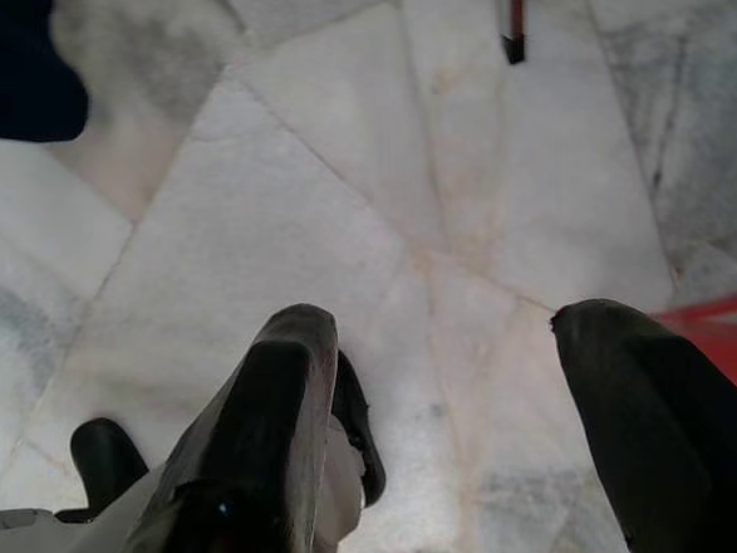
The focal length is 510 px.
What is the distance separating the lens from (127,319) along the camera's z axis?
0.630m

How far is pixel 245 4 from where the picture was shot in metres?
0.651

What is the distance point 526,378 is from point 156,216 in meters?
0.499

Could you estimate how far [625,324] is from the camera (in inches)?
3.21

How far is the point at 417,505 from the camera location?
608mm

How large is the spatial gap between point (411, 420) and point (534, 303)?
205 millimetres

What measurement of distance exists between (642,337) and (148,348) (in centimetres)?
63.8

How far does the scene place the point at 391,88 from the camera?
2.084 ft

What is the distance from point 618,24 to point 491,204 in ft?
0.921

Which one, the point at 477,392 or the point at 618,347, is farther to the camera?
the point at 477,392

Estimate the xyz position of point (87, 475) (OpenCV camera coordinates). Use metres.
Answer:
(-0.328, 0.232, 0.593)

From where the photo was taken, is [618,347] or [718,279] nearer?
[618,347]

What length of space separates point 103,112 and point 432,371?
20.89 inches

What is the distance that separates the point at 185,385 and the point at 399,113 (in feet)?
1.405

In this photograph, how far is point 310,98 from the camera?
639mm

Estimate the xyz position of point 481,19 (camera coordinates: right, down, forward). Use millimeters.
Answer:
(144, -326, 634)

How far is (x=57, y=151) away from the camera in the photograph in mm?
647

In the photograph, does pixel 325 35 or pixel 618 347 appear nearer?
pixel 618 347

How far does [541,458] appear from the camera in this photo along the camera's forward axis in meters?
0.601

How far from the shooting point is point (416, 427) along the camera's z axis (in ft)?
2.009

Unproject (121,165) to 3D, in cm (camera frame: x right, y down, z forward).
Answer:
(-31.4, -14.1, 64.2)
